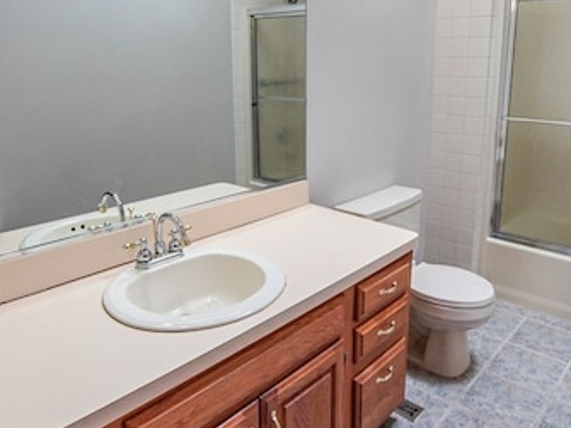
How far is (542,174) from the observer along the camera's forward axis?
257 cm

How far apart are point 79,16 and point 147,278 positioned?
0.70m

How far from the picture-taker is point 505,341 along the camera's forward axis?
7.63 ft

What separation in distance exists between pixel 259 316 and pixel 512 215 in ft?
6.84

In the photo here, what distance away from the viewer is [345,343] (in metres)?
1.45

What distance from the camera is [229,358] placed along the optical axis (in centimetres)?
110

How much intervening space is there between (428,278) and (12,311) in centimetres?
154

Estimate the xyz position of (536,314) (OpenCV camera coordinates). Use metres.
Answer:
(1.35, 0.53, 2.55)

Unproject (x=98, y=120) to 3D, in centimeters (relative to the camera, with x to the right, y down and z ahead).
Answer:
(-50, -26, 133)

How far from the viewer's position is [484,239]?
8.87 feet

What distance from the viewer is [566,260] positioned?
7.94 ft

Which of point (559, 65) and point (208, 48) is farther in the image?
point (559, 65)

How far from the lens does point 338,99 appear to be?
77.2 inches

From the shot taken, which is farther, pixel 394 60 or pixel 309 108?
pixel 394 60

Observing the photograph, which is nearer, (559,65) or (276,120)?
(276,120)

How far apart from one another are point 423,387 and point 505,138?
142 cm

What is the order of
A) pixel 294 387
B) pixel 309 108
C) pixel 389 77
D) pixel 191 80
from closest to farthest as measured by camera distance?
1. pixel 294 387
2. pixel 191 80
3. pixel 309 108
4. pixel 389 77

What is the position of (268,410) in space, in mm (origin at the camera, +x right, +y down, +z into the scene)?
(-33, 459, 1220)

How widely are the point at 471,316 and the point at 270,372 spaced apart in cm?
106

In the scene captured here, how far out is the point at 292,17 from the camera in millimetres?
1699

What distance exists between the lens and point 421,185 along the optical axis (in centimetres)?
267

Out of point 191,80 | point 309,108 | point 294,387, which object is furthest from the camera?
point 309,108

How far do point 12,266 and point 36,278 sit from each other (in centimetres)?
7
